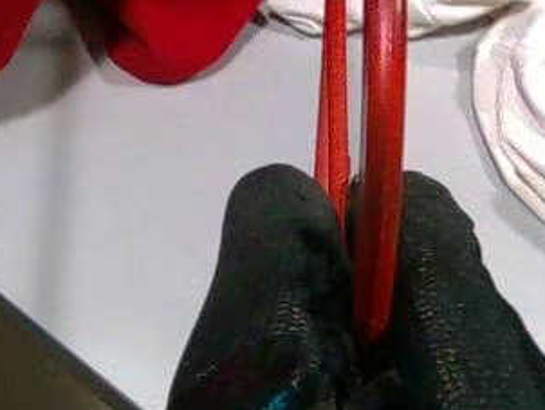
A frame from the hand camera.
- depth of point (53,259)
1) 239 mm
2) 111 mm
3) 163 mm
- 1)
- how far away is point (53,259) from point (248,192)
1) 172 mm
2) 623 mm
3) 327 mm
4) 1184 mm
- 1)
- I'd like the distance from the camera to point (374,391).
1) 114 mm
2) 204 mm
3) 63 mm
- 3)
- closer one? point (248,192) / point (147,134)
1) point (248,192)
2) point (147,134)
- 1)
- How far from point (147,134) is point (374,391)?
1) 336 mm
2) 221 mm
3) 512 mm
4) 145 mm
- 2)
